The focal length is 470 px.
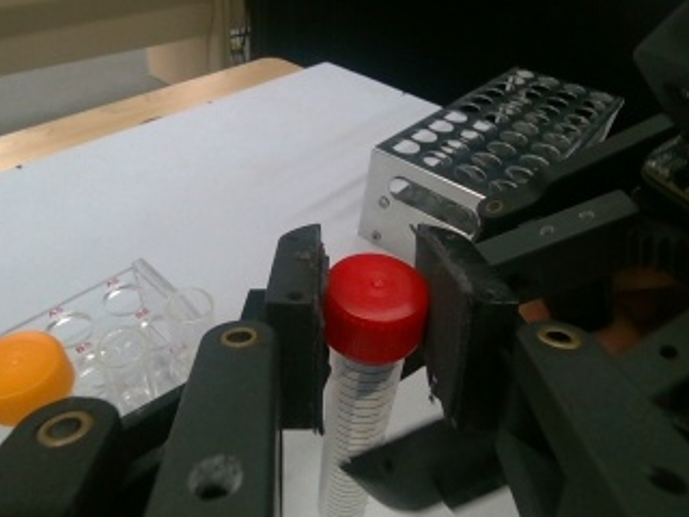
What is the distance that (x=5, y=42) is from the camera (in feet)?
4.130

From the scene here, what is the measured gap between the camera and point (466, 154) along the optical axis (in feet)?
1.027

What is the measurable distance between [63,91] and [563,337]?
2.376m

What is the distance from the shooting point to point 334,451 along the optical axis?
123mm

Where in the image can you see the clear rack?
[134, 324]

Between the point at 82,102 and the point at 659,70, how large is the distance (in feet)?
7.290

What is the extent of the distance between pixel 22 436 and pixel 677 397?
0.372 feet

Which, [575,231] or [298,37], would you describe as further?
[298,37]

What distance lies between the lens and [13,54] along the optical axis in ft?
4.231

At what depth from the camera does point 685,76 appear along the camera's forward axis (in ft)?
0.321

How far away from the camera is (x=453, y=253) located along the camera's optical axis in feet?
0.308

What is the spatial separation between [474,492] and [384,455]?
21 millimetres

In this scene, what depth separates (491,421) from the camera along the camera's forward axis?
8.4 centimetres

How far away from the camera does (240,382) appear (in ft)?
0.200

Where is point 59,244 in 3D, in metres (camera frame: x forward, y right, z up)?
(0.311, -0.197, 0.010)

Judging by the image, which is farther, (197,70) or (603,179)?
(197,70)

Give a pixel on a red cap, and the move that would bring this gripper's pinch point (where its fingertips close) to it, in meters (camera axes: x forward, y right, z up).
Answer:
(377, 304), offset (-0.020, 0.002, -0.007)

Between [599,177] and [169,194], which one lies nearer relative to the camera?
[599,177]

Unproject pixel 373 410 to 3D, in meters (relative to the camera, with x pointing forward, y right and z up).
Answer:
(0.107, 0.006, -0.035)
